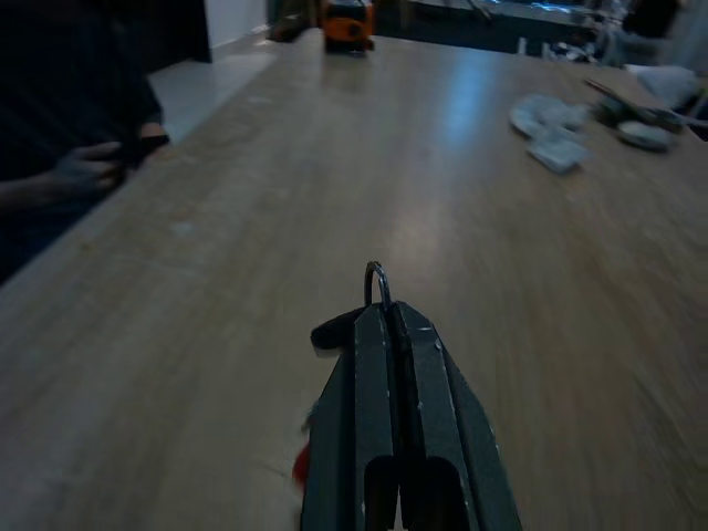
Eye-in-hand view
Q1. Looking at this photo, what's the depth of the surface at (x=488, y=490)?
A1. 6.2 cm

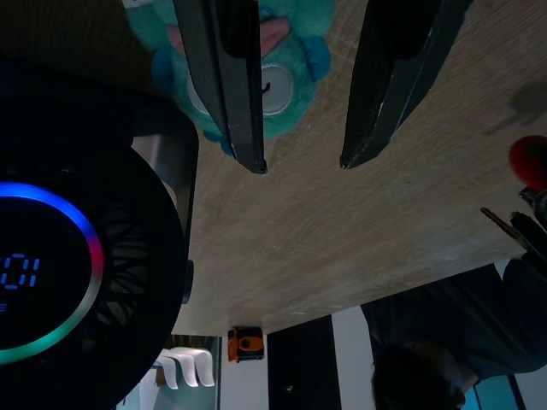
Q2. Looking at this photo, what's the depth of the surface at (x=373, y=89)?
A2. 7.9 cm

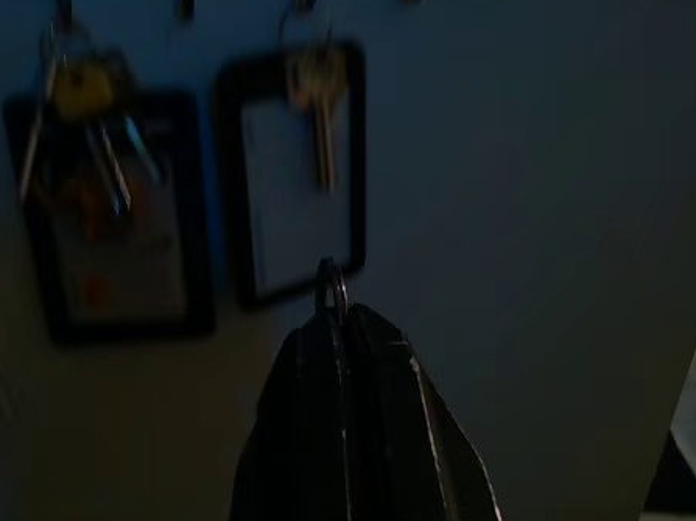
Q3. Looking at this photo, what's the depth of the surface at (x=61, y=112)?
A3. 19.6 cm

